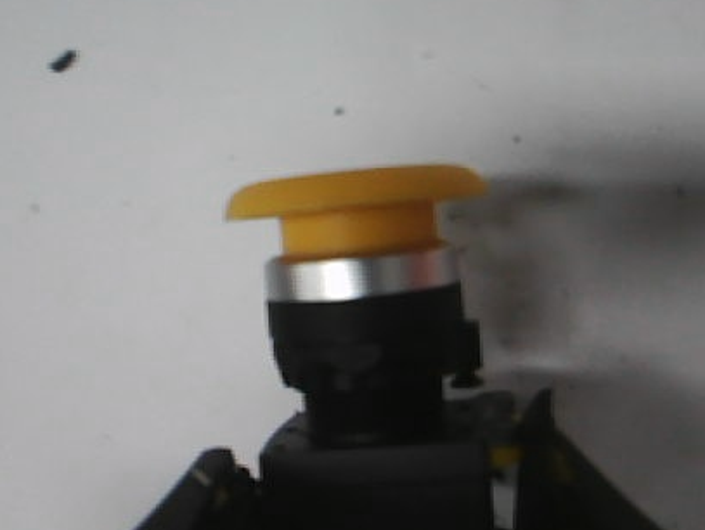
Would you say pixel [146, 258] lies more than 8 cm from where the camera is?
Yes
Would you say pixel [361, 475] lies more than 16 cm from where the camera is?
No
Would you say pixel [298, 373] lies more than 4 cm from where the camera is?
Yes
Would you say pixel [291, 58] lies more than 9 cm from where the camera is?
Yes
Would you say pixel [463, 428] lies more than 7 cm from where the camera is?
Yes
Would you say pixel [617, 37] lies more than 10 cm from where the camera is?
Yes
